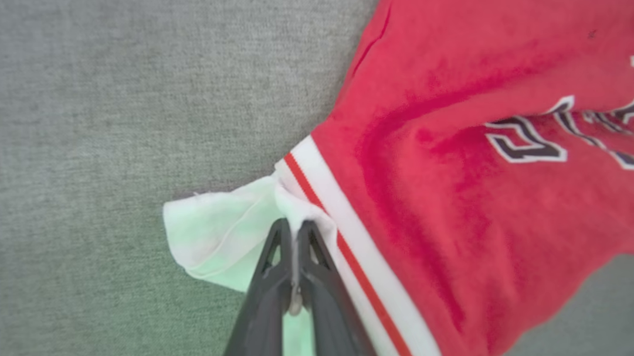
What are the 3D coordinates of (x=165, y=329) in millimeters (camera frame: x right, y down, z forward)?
(-61, 61, 109)

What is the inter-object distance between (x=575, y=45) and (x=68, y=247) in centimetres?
23.2

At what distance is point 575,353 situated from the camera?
0.185 metres

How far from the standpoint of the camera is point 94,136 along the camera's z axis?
9.9 cm

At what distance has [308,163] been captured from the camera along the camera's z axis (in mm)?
108

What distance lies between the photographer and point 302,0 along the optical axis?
0.118m

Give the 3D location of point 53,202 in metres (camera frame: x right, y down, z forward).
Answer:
(-0.096, 0.009, 0.096)

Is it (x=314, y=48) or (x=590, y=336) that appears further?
(x=590, y=336)

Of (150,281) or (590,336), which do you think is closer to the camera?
(150,281)

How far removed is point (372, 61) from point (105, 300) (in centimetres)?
14.0

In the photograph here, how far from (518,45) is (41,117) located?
193mm

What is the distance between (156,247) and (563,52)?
0.195 metres

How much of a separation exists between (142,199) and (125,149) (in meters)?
0.020

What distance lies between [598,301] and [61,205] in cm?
27.8

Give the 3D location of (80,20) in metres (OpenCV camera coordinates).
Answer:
(-0.088, -0.059, 0.099)

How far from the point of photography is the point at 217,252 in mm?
103

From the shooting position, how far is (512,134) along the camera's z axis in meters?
0.129

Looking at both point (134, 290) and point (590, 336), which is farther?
point (590, 336)

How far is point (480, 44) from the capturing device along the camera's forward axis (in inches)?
4.90

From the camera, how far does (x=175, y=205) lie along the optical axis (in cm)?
10.3

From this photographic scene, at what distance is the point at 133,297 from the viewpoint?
105 mm
